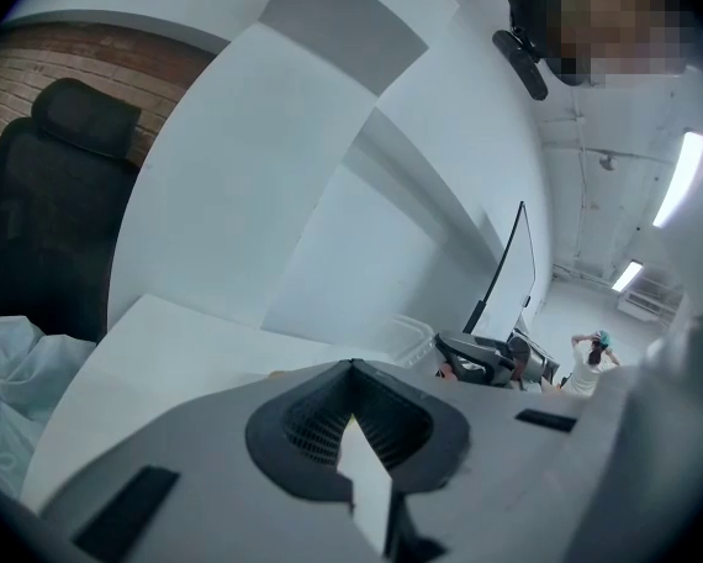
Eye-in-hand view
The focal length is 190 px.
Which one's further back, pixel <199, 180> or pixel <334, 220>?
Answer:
pixel <334, 220>
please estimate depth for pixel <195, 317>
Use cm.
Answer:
roughly 33.9 centimetres
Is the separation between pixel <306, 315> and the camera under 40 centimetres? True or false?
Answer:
false
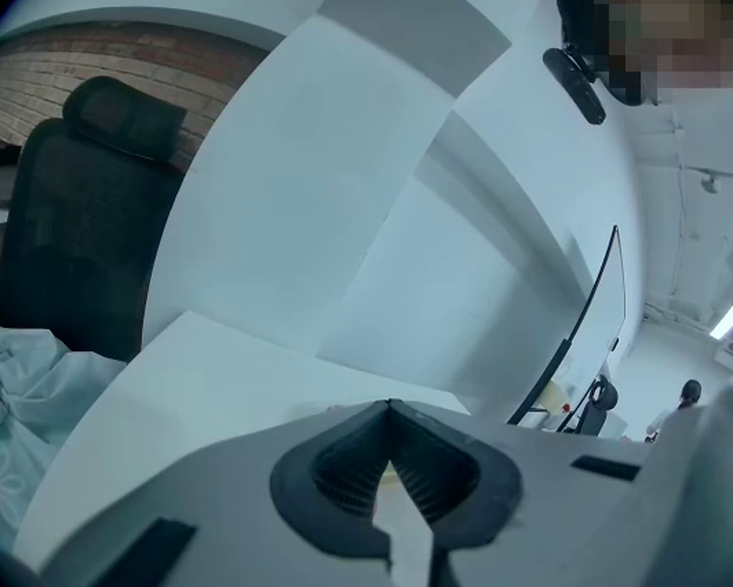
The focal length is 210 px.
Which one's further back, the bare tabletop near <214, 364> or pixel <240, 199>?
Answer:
pixel <240, 199>
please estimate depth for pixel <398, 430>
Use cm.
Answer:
roughly 8.9 centimetres
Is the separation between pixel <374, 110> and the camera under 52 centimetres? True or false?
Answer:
true
